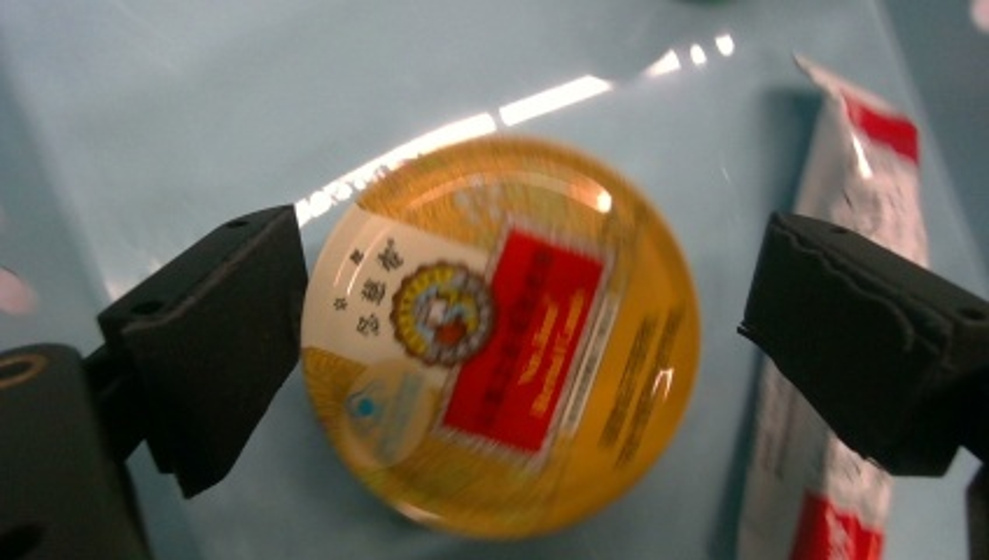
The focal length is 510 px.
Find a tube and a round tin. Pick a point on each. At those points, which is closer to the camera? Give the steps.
Tube: at (798, 444), depth ≈ 10.2 cm
Round tin: at (502, 339), depth ≈ 8.1 cm
Compare the depths: 8.1 < 10.2
Closer to the camera: round tin
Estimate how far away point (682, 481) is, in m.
0.115
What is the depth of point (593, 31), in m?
0.115
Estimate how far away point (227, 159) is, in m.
0.107
